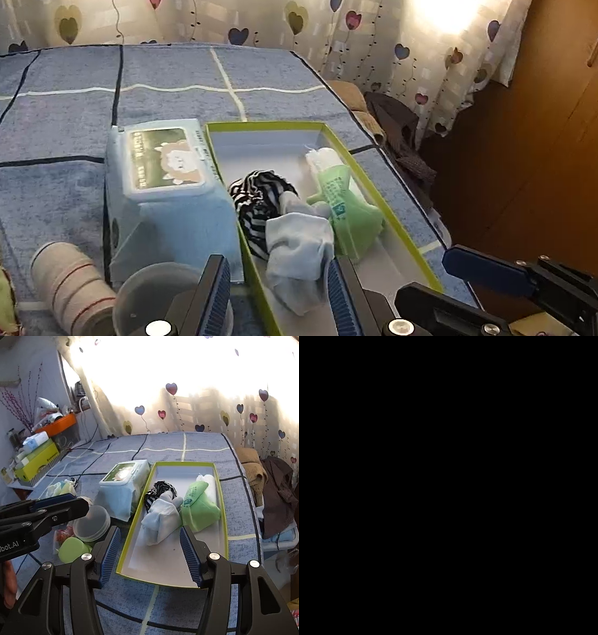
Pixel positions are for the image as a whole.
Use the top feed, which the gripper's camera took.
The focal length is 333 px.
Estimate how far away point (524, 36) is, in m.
0.71
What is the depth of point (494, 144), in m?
0.87
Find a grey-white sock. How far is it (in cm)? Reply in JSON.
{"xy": [300, 250], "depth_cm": 24.1}
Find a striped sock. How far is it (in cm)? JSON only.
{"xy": [259, 201], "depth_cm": 28.4}
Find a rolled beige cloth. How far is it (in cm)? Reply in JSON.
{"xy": [73, 293], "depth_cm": 17.1}
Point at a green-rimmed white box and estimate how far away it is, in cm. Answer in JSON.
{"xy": [408, 266], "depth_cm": 29.6}
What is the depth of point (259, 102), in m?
0.47
